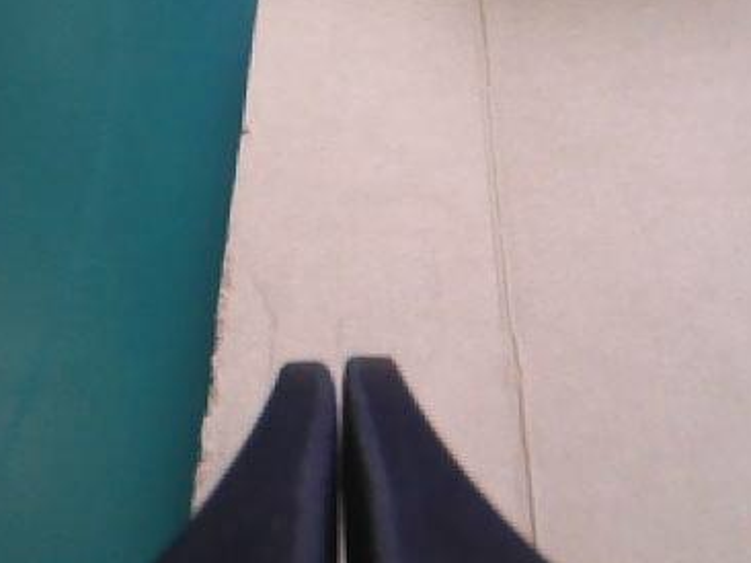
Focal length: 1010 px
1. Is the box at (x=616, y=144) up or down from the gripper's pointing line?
It's down.
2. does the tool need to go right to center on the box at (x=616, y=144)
Yep.
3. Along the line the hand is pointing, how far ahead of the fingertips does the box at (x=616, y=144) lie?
Close to 274 millimeters.
